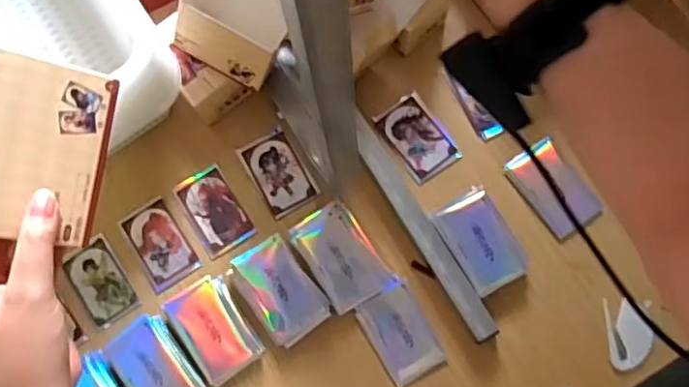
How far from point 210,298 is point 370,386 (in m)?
0.192

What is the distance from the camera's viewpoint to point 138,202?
67.9 centimetres

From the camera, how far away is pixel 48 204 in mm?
322

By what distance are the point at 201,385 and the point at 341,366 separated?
0.489ft

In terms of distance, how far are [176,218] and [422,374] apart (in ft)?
1.045

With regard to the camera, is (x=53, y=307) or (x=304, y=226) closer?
(x=53, y=307)

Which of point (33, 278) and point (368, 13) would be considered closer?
point (33, 278)

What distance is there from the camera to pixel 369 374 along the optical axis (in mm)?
629

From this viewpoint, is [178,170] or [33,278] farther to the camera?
[178,170]

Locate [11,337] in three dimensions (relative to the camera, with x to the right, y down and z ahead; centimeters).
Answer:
(-16.8, 7.2, 29.6)

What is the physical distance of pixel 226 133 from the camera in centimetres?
69.1

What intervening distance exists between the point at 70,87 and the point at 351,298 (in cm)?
38.6

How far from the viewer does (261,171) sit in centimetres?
68.0

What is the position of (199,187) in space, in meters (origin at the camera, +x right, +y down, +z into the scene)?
(-0.165, -0.007, 0.678)

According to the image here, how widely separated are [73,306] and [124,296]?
56 mm

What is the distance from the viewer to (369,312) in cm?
64.0

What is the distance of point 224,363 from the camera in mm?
619

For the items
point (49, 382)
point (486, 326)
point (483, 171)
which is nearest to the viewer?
point (49, 382)

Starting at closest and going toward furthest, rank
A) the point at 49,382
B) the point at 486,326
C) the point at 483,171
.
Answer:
the point at 49,382
the point at 486,326
the point at 483,171

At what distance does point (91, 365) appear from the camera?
2.036 feet

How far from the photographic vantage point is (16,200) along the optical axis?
1.045ft

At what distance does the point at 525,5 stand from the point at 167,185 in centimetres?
45.8

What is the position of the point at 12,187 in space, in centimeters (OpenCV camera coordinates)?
(-17.8, -0.3, 31.8)
